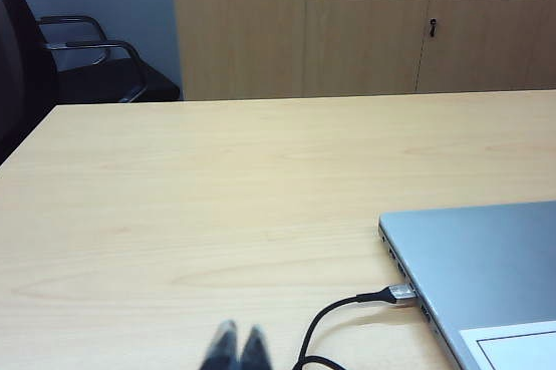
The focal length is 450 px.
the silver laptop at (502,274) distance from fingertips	28.4 cm
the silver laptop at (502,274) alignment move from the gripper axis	right: 16.1 cm, down: 14.6 cm
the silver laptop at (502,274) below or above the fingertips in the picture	above
